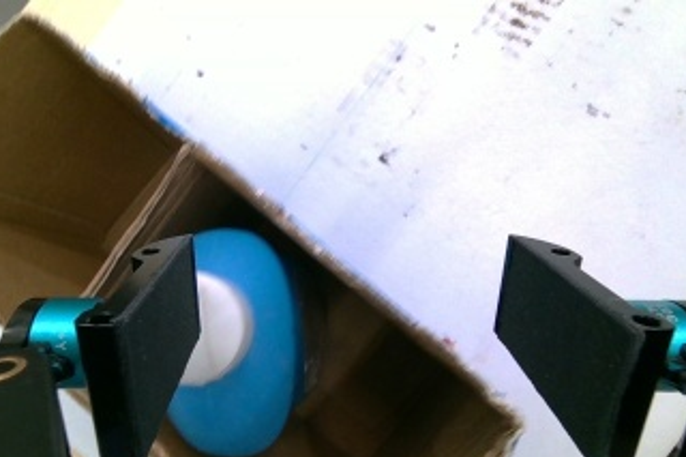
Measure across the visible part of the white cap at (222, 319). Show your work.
True size ≈ 3.2 cm
Opposite edges: (213, 380), (228, 283)
Apparent size = √((228 - 213)² + (380 - 283)²) = 98 px
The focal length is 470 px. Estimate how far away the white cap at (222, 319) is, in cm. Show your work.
Distance from the camera = focal length × true size / apparent size = 470 × 3.2 / 98 = 15.3 cm
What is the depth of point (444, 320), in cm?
31.2
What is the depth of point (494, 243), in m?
0.314
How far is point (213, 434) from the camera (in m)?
0.171
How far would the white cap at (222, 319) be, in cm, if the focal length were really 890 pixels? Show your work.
Distance from the camera = focal length × true size / apparent size = 890 × 3.2 / 98 = 29.1 cm
